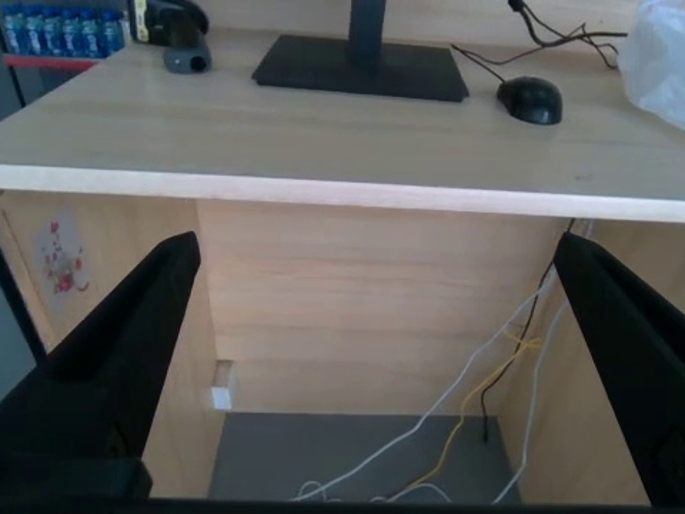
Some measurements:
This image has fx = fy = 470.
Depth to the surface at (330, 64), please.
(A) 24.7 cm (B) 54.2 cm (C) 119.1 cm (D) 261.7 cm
B
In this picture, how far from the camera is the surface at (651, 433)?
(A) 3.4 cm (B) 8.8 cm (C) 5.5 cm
B
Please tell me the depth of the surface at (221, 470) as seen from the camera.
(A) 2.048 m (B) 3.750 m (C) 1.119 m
C
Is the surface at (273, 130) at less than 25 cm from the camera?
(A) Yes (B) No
B
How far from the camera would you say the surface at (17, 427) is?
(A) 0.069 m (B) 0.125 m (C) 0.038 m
A
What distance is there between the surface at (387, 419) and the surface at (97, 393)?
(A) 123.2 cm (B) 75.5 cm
A
